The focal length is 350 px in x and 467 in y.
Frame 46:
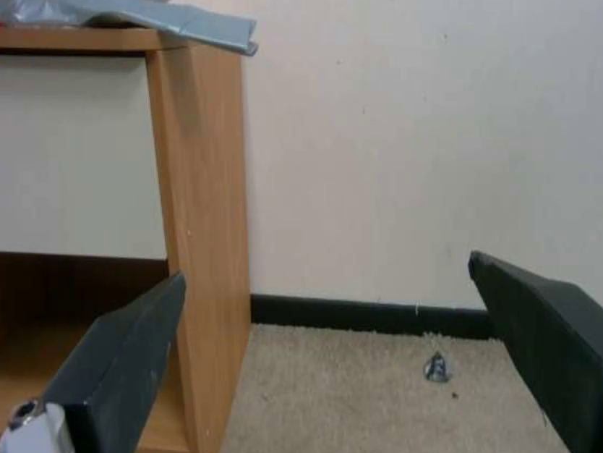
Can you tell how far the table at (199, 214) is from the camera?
around 45.2 cm

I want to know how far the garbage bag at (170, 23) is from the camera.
around 31.9 cm

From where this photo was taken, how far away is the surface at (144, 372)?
around 9.5 cm

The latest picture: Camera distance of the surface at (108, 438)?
around 7.8 cm

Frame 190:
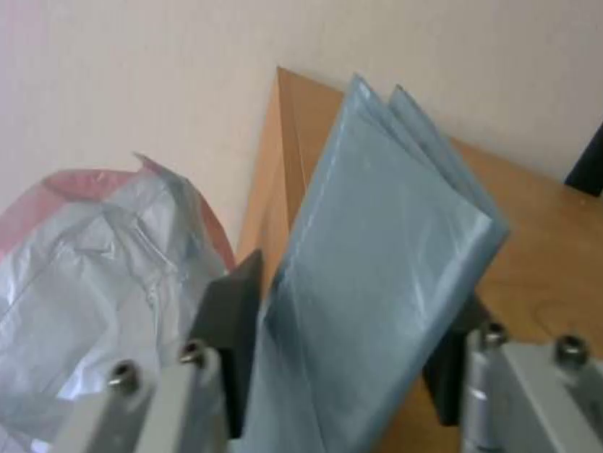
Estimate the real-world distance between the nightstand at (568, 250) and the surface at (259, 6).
around 34.4 cm

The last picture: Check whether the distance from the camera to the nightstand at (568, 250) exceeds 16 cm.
yes

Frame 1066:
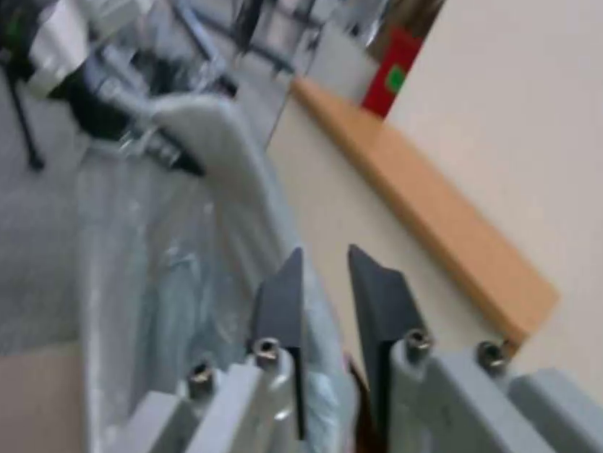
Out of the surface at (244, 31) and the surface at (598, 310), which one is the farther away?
the surface at (244, 31)

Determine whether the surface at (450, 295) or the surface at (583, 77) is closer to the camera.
the surface at (450, 295)

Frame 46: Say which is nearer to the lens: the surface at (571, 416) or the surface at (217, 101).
the surface at (571, 416)

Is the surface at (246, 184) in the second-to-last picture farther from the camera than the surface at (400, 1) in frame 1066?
no

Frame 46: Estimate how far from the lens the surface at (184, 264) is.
around 40.9 cm

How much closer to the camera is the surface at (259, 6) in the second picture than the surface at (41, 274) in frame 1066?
27.9 cm

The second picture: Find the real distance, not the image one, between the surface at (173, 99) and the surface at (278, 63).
around 11.6 cm

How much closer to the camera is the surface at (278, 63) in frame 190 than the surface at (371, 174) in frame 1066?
7.0 cm

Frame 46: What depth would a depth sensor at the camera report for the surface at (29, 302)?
around 66.6 cm

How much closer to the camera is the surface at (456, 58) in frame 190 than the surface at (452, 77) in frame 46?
22.8 cm

